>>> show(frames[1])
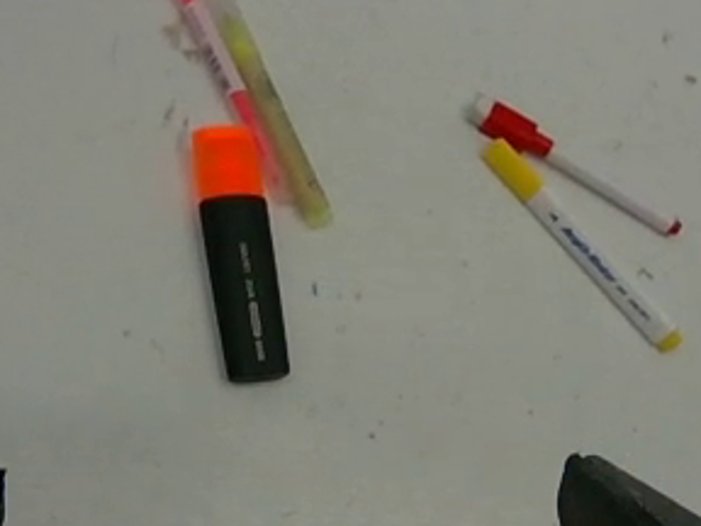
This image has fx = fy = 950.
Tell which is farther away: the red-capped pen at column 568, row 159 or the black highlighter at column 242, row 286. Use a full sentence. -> Of the two, the red-capped pen at column 568, row 159 and the black highlighter at column 242, row 286, the farther is the red-capped pen.
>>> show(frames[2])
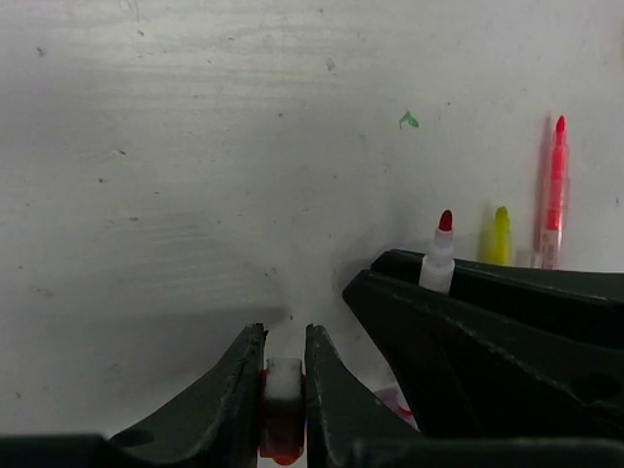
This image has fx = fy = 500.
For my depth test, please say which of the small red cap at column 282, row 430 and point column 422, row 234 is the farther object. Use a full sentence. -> Of the small red cap at column 282, row 430 and point column 422, row 234, the more distant from the viewpoint is point column 422, row 234.
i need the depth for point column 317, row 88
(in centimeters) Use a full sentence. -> The range from the camera to point column 317, row 88 is 14.6 cm.
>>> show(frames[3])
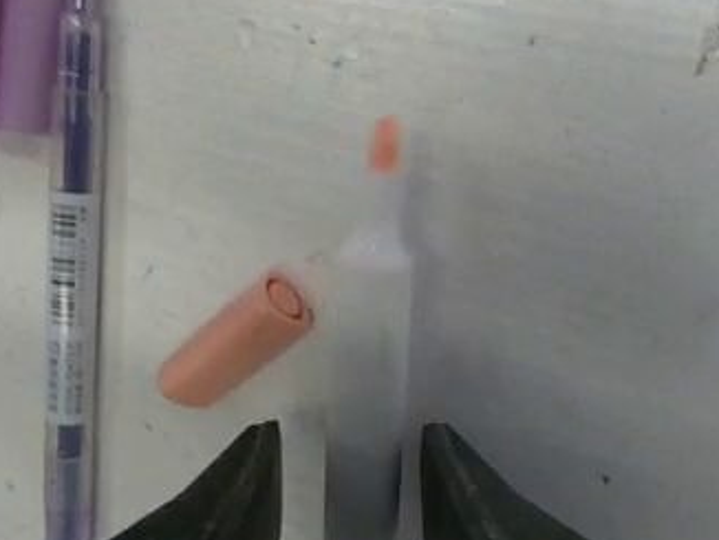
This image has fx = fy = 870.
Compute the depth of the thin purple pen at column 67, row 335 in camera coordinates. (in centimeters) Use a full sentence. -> The photo places the thin purple pen at column 67, row 335 at a depth of 17.6 cm.
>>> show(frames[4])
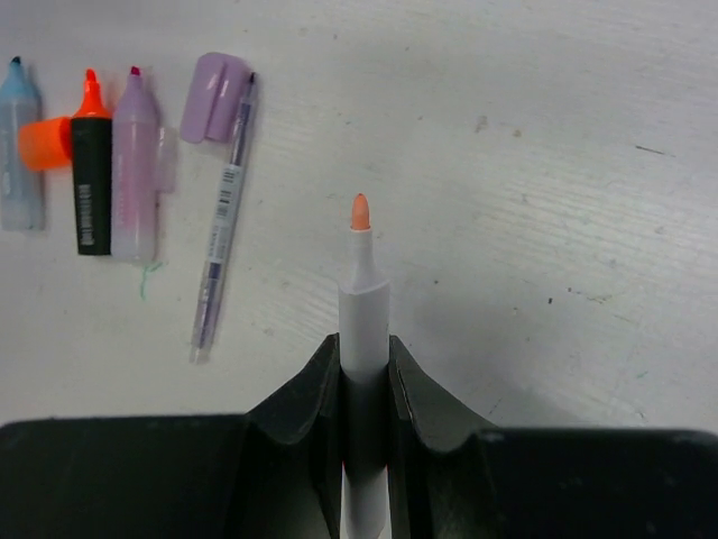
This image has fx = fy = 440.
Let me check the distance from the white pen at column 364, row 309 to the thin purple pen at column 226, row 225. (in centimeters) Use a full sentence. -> A string stretched from the white pen at column 364, row 309 to the thin purple pen at column 226, row 225 would measure 13.3 cm.
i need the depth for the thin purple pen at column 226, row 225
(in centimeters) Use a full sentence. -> The camera sees the thin purple pen at column 226, row 225 at a depth of 21.3 cm.
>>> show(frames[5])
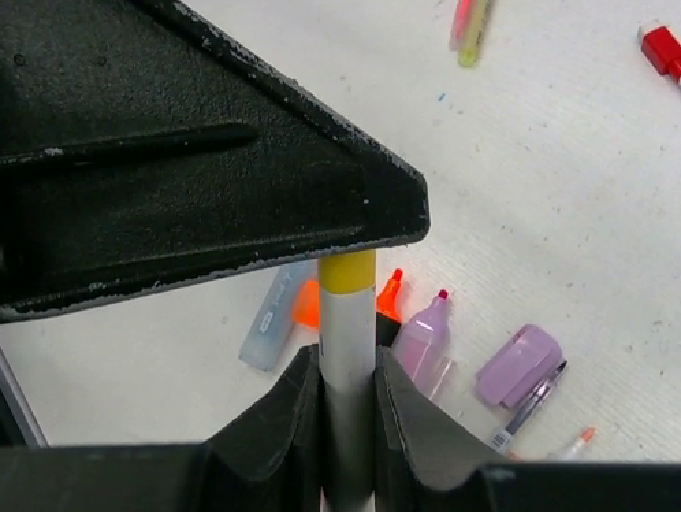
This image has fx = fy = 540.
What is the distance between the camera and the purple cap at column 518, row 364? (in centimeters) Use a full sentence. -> In camera coordinates, the purple cap at column 518, row 364 has a depth of 25.5 cm.
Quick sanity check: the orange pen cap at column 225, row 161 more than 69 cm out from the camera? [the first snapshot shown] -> no
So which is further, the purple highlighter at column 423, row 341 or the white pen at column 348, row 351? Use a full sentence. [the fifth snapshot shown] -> Measured from the camera, the farther of the purple highlighter at column 423, row 341 and the white pen at column 348, row 351 is the purple highlighter.
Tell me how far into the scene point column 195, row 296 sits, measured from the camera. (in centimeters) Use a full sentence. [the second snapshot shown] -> The distance from the camera to point column 195, row 296 is 14.5 cm.
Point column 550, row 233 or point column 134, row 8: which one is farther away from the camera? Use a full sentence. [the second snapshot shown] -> As for point column 550, row 233 and point column 134, row 8, the farther away is point column 550, row 233.
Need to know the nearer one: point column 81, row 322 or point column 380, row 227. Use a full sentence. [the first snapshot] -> Of point column 81, row 322 and point column 380, row 227, the shallower in depth is point column 81, row 322.
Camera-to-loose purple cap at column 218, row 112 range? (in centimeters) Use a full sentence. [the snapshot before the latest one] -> The loose purple cap at column 218, row 112 is at a depth of 20.6 cm.
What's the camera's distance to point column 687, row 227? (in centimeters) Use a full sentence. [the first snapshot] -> Seen from the camera, point column 687, row 227 lies at a depth of 45.8 cm.
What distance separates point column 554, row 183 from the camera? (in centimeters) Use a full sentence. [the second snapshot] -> Measured from the camera, point column 554, row 183 is 19.7 cm away.
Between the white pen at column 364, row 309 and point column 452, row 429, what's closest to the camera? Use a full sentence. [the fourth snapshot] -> In the depth comparison of the white pen at column 364, row 309 and point column 452, row 429, the closer one is point column 452, row 429.
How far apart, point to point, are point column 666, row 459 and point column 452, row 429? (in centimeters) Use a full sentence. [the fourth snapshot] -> The straight-line distance between point column 666, row 459 and point column 452, row 429 is 4.2 cm.
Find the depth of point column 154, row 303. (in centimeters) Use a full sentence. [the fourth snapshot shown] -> The camera sees point column 154, row 303 at a depth of 23.7 cm.
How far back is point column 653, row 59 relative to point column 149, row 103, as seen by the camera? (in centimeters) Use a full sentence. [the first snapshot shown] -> The front-to-back separation from point column 149, row 103 back to point column 653, row 59 is 9.9 cm.
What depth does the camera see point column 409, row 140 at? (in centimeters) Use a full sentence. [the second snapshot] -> From the lens, point column 409, row 140 is about 16.6 cm away.
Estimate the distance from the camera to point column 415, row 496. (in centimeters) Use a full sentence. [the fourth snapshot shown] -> Looking through the camera, point column 415, row 496 is about 5.3 cm away.
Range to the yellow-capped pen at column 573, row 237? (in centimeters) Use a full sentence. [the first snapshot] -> Measured from the camera, the yellow-capped pen at column 573, row 237 is 42.7 cm away.
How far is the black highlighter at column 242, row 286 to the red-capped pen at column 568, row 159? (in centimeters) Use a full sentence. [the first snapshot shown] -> The distance of the black highlighter at column 242, row 286 from the red-capped pen at column 568, row 159 is about 17.4 cm.
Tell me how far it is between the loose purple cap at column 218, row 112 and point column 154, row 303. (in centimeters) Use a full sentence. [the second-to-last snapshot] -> The vector from the loose purple cap at column 218, row 112 to point column 154, row 303 has a length of 10.7 cm.
